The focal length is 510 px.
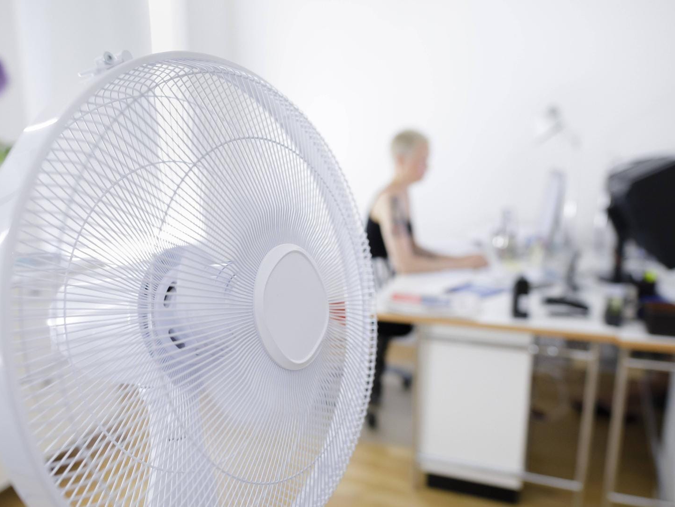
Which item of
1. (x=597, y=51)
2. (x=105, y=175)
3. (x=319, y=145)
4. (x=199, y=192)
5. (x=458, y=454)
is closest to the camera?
(x=105, y=175)

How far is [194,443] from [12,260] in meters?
0.21

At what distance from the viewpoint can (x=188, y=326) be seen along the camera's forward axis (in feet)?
1.26

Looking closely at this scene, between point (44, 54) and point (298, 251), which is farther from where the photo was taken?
point (44, 54)

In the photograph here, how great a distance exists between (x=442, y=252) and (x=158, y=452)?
232 cm

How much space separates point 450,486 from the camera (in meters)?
1.84

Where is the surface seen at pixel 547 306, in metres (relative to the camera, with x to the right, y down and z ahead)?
(0.70, 0.18, 1.77)

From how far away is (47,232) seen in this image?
0.30 metres

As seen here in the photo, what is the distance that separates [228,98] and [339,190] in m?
0.18

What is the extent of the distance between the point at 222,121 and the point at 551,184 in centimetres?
201

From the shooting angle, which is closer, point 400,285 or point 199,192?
point 199,192

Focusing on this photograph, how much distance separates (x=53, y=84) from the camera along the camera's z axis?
1.92 metres

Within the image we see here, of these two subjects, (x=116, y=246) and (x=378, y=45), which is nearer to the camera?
(x=116, y=246)

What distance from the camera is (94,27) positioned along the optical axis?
5.70 feet

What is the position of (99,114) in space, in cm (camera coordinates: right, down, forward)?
(-16, -9, 32)

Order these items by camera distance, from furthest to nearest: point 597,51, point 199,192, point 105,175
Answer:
point 597,51
point 199,192
point 105,175

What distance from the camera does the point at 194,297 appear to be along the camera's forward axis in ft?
1.27

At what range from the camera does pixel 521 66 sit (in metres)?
2.91

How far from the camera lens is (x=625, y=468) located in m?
2.03

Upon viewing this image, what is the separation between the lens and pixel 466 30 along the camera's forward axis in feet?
9.74

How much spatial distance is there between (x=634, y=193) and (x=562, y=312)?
46cm

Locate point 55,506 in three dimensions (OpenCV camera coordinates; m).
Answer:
(-0.16, 0.14, 0.27)

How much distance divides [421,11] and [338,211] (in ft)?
9.31
